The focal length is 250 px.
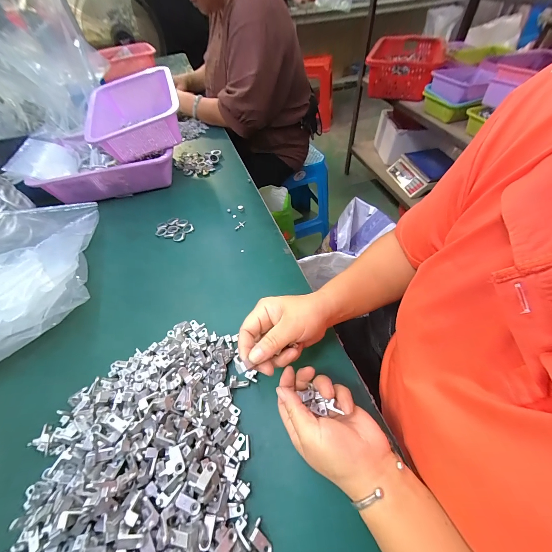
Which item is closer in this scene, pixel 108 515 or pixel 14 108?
pixel 108 515

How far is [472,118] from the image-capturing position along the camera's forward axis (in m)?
0.863

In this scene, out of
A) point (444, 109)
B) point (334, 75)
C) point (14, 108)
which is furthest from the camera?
point (334, 75)

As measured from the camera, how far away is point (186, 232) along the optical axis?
497 millimetres

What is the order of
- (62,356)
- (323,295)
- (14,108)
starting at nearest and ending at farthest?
(323,295) < (62,356) < (14,108)

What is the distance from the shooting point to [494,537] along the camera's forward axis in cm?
15.8

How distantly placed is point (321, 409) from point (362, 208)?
0.709 metres

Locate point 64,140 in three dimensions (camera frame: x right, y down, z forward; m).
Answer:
(-0.520, -0.334, 0.615)

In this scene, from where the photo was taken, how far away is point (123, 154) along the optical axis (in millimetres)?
523

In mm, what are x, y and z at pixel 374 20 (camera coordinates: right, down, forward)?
(488, -1264, 1233)

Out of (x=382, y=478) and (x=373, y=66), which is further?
(x=373, y=66)

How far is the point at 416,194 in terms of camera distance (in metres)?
1.248

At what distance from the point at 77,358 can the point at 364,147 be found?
1690mm

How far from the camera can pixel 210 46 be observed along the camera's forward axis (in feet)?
2.500

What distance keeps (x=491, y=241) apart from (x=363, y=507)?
0.232 metres

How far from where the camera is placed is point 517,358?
0.172 metres

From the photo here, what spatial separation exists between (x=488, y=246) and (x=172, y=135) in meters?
0.576

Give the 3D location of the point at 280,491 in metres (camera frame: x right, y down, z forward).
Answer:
(0.005, 0.216, 0.249)

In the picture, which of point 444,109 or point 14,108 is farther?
point 444,109

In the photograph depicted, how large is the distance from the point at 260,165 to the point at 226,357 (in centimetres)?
80.9

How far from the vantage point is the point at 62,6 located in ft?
3.499

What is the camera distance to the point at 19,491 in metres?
0.267

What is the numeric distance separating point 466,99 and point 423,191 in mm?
420
